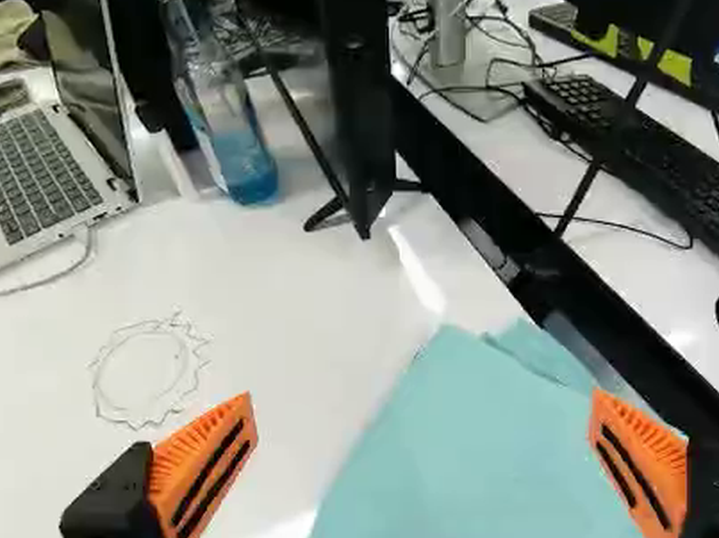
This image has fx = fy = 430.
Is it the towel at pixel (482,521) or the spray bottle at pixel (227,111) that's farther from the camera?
The spray bottle is the more distant one.
